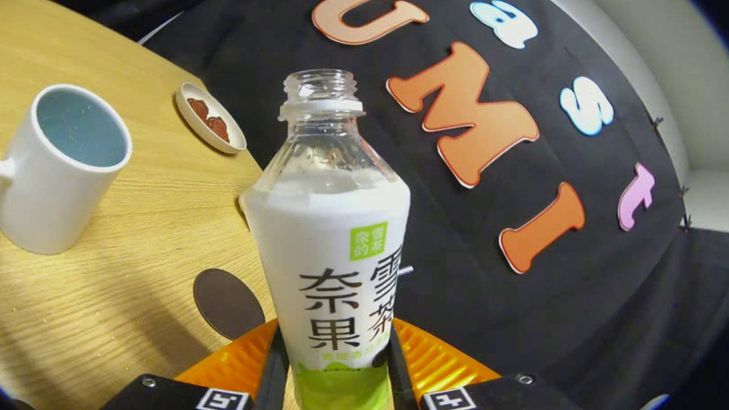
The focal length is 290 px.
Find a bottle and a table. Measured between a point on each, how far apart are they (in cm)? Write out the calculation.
Bottle: at (331, 242), depth ≈ 8.2 cm
Table: at (116, 313), depth ≈ 16.3 cm
Difference in the image plane ≈ 19.2 cm
Depth difference = 16.3 - 8.2 = 8.1 cm
Distance = sqrt(difference in the image plane^2 + depth difference^2) = sqrt(19.2^2 + 8.1^2) = 20.8 cm
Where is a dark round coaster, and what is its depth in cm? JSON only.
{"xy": [225, 302], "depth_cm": 27.6}
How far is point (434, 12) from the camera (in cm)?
60.1
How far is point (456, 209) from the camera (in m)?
0.610
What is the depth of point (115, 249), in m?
0.202
